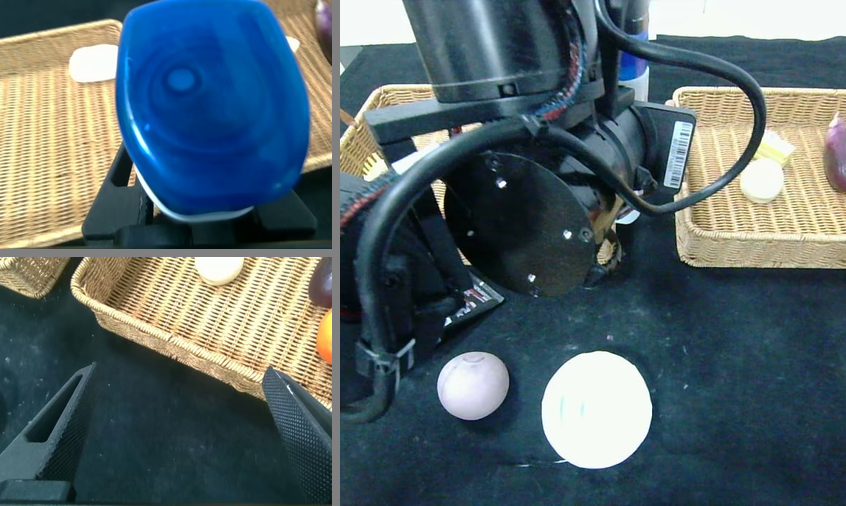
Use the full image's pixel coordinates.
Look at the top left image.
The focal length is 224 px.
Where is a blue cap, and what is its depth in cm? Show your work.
Location: (214, 104)
Endpoints: (116, 107), (309, 107)
Apparent size = 309 - 116 = 193 px
Real size ~ 5.1 cm
Distance = focal length * real size / apparent size = 224 * 5.1 / 193 = 5.9 cm
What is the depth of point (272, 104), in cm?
5.7
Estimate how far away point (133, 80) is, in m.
0.06
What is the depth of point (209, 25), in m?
0.07
